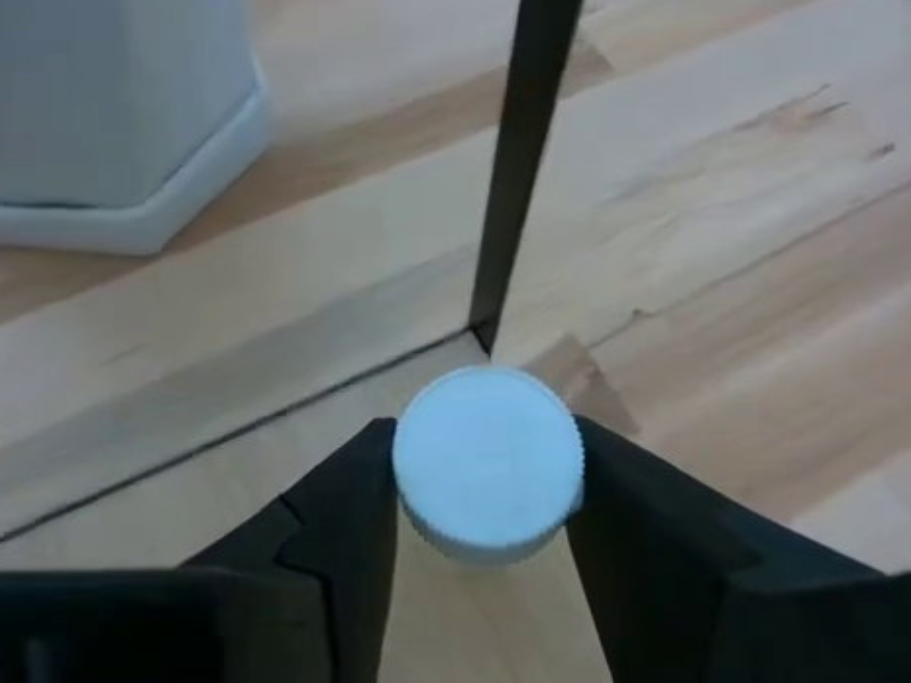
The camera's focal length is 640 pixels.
I'd like the distance from the camera to the white-capped bottle. Roughly is fine. Answer: Close to 9 cm.
